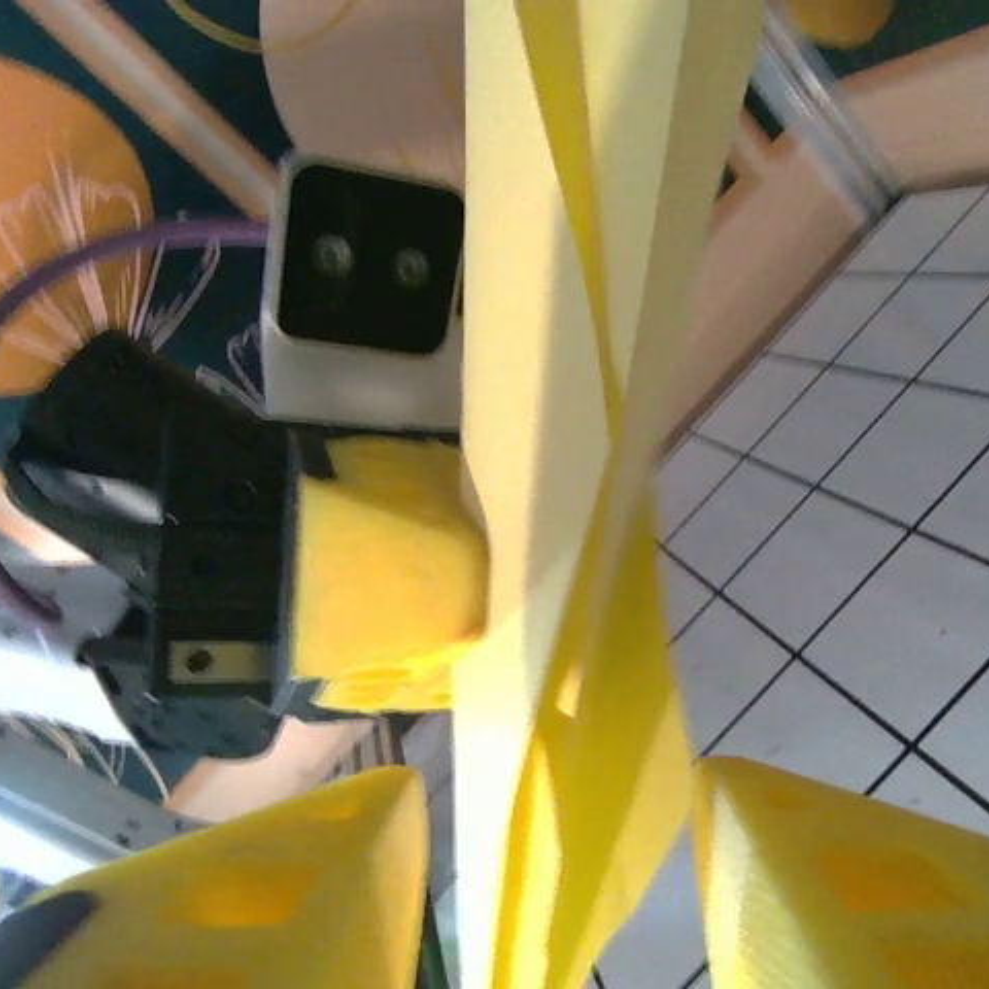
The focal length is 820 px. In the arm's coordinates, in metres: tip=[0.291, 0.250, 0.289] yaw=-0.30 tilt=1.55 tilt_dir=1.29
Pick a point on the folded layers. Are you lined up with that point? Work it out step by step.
Folded layers: pixel (580, 413)
Spot straight below the gripper: below the picture
Gap right in the picture ≈ 0.028 m
Gap up in the picture ≈ 0.022 m
Picture right, in the arm's axes = (cos(yaw), sin(yaw)) = (cos(-0.30), sin(-0.30)) = (0.955, -0.296)
Picture up, in the arm's axes = (-sin(yaw), cos(yaw)) = (0.296, 0.955)
Move = gap right × picture right + gap up × picture up = 0.028 × (0.955, -0.296) + 0.022 × (0.296, 0.955) = (0.033, 0.013) m
Goal = tip + move = (0.291, 0.250) + (0.033, 0.013) = (0.324, 0.263) m
Length of the move = √(0.033² + 0.013²) = 0.035 m
Lined up (within 0.02 m)? 0.035 ≥ 0.02, so no
